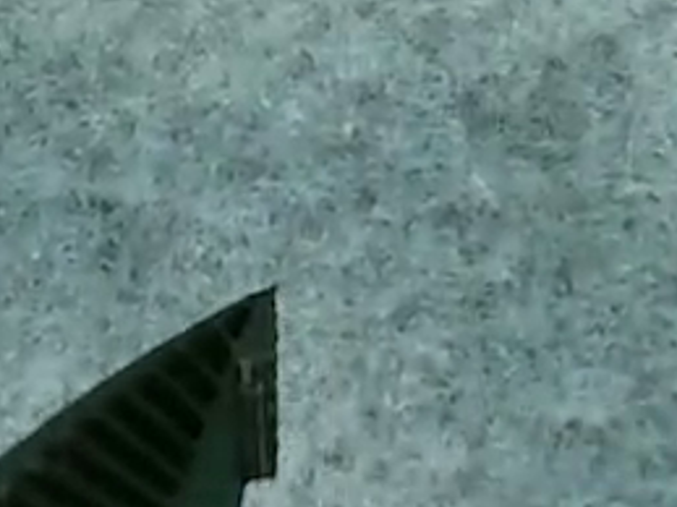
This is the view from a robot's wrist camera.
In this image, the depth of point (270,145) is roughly 15.5 cm.
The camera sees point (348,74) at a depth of 15.4 cm.
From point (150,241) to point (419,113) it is 4.0 cm.
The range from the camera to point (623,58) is 15.2 cm.
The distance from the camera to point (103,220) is 15.8 cm.
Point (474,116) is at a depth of 15.3 cm.
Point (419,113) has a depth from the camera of 15.4 cm.
